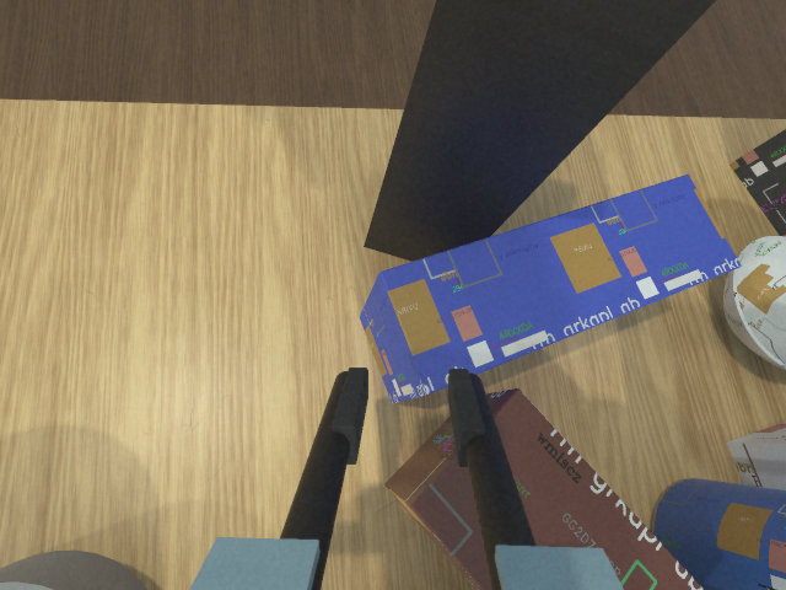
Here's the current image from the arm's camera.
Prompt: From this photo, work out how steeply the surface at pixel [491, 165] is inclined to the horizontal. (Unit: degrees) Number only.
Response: 90

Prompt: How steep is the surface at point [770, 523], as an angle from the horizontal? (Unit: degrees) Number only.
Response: 90

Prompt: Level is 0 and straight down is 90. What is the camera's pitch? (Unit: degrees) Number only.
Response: 71

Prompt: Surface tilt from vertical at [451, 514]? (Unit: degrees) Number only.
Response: 90

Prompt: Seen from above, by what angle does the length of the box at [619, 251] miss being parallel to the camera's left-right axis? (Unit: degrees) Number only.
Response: 22

